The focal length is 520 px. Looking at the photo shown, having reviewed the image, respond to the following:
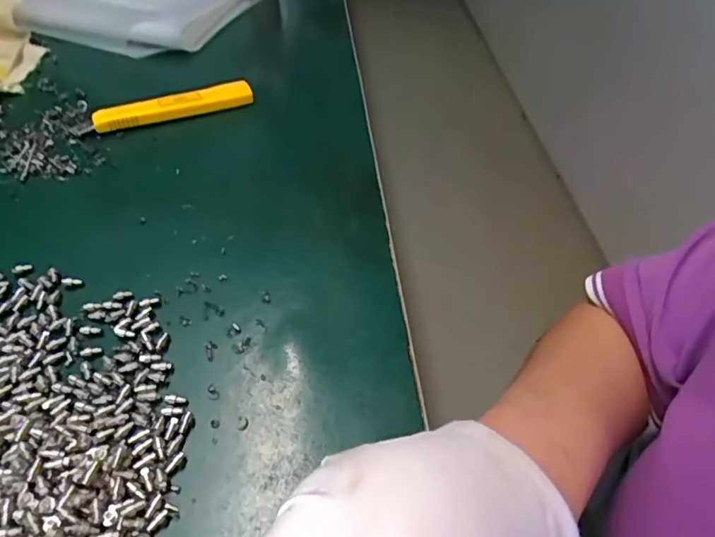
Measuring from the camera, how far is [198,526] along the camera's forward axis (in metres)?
0.214

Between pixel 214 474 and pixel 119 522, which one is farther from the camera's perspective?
pixel 214 474

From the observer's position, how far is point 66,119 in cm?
38.0

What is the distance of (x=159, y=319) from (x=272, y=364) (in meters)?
0.068

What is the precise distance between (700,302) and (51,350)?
1.060 ft

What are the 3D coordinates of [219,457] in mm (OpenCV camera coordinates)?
(-62, 84, 232)

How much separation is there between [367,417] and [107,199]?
0.218 meters

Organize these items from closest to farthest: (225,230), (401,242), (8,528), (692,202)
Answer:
(8,528) < (225,230) < (692,202) < (401,242)

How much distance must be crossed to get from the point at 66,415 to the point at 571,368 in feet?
0.811

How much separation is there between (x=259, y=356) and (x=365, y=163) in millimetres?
163

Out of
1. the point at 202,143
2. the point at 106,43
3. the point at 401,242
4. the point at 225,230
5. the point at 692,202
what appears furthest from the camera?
the point at 401,242

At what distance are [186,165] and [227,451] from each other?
0.203m

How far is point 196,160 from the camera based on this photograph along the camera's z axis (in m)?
0.359

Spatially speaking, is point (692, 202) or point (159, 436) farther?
point (692, 202)

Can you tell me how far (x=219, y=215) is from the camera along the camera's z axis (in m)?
0.325

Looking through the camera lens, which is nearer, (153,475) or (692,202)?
(153,475)

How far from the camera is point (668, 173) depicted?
1.547 ft

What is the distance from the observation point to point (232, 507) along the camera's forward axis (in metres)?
0.218

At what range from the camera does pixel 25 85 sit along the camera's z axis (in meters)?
0.402

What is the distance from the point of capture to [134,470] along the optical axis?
22.1cm

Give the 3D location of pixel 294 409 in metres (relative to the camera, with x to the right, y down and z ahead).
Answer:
(-0.030, 0.066, 0.242)

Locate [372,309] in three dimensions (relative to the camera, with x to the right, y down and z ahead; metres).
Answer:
(0.008, 0.022, 0.285)

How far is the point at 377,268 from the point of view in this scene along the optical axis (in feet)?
0.992
